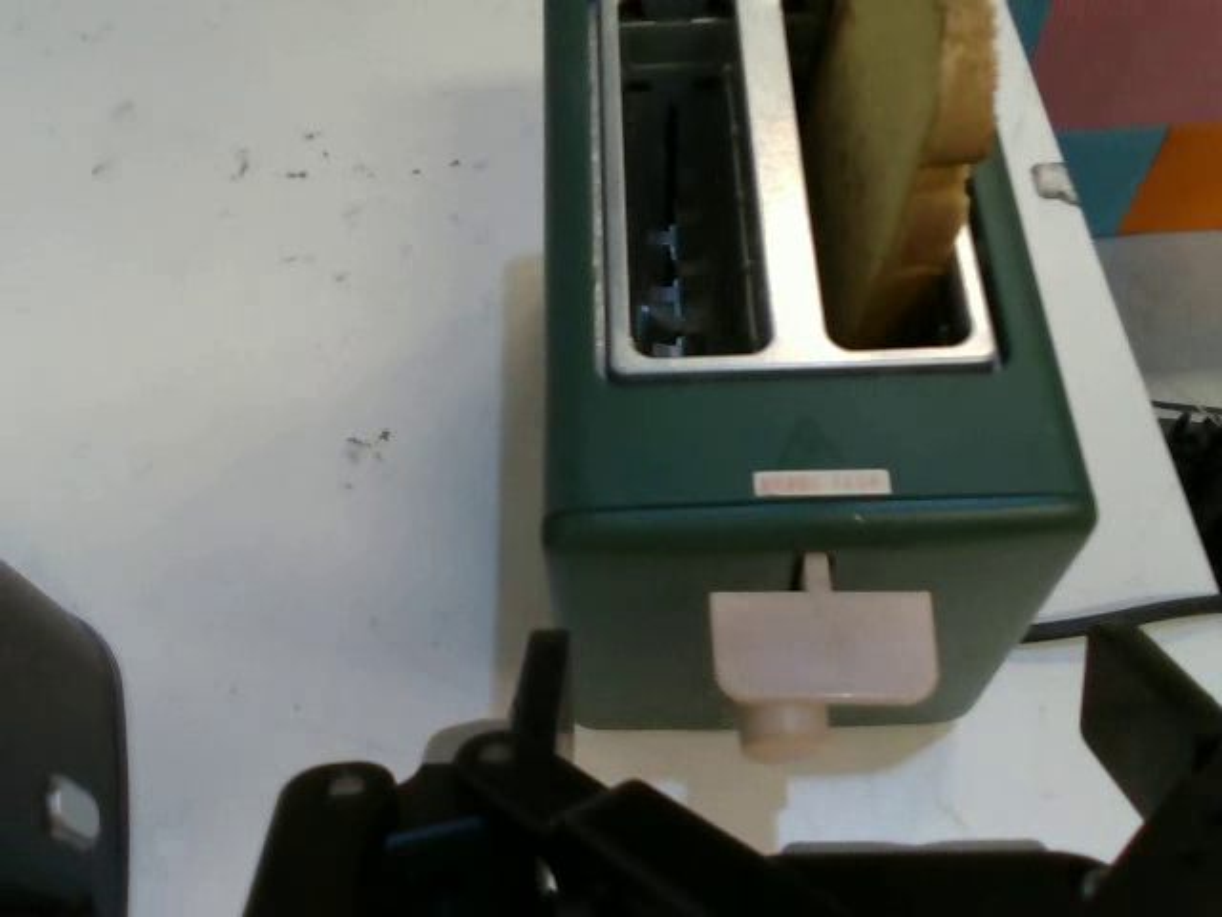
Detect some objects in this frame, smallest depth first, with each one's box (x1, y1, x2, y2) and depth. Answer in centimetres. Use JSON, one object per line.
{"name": "green toaster", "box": [542, 0, 1094, 736], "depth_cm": 25.9}
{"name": "bread slice", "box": [804, 0, 997, 348], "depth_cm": 29.0}

